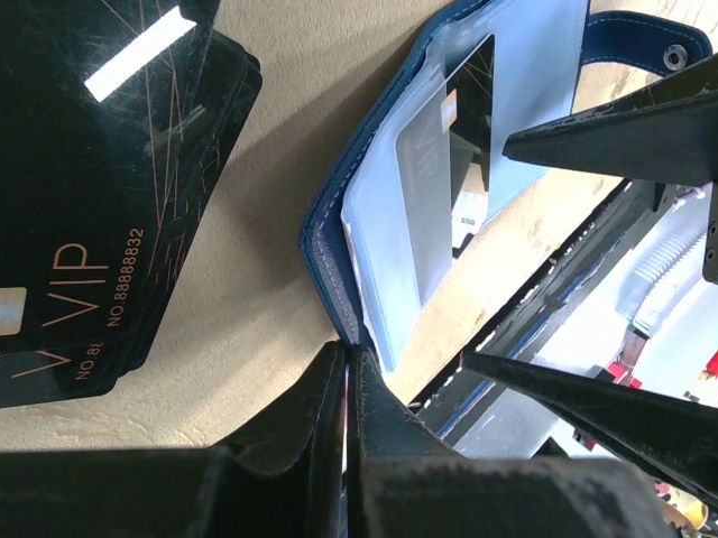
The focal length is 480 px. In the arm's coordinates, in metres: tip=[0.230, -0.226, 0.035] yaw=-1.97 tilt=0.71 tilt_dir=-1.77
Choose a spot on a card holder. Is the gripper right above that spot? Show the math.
Card holder: at (574, 39)
Spot straight below the gripper: (293, 300)
Gap right in the picture: about 0.122 m
Gap up in the picture: about 0.066 m
Picture right, in the arm's axes = (cos(yaw), sin(yaw)) = (cos(-1.97), sin(-1.97)) = (-0.389, -0.921)
Picture up, in the arm's axes = (-sin(yaw), cos(yaw)) = (0.921, -0.389)
Move = gap right * picture right + gap up * picture up = 0.122 * (-0.389, -0.921) + 0.066 * (0.921, -0.389) = (0.013, -0.138) m
Goal = tip + move = (0.230, -0.226) + (0.013, -0.138) = (0.243, -0.364) m
Length of the move = sqrt(0.013^2 + (-0.138)^2) = 0.139 m
Lined up (within 0.02 m)? 0.139 >= 0.02, so no
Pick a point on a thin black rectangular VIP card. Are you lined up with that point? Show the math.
Thin black rectangular VIP card: at (63, 129)
Spot straight below the gripper: (293, 300)
Gap right in the picture: about -0.048 m
Gap up in the picture: about 0.081 m
Picture right, in the arm's axes = (cos(yaw), sin(yaw)) = (cos(-1.97), sin(-1.97)) = (-0.389, -0.921)
Picture up, in the arm's axes = (-sin(yaw), cos(yaw)) = (0.921, -0.389)
Move = gap right * picture right + gap up * picture up = -0.048 * (-0.389, -0.921) + 0.081 * (0.921, -0.389) = (0.093, 0.013) m
Goal = tip + move = (0.230, -0.226) + (0.093, 0.013) = (0.323, -0.213) m
Length of the move = sqrt(0.093^2 + 0.013^2) = 0.094 m
Lined up (within 0.02 m)? 0.094 >= 0.02, so no
